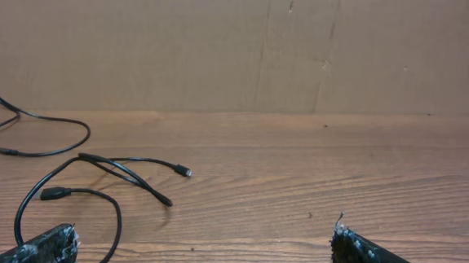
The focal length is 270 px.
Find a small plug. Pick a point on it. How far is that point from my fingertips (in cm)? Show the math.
Where the fingertips would meet: at (206, 240), depth ≈ 9.5 cm
Small plug: at (55, 192), depth ≈ 35.0 cm
Ahead = object depth − fingertip depth = 35.0 − 9.5 = 25.5 cm
Right of the fingertips ≈ -20.4 cm
Down from the fingertips ≈ 2.7 cm
Total distance = √(ahead² + right² + down²) = √(25.5² + (-20.4)² + 2.7²) = 32.8 cm
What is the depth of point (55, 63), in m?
0.55
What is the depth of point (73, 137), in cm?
49.2
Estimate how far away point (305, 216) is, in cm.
33.8
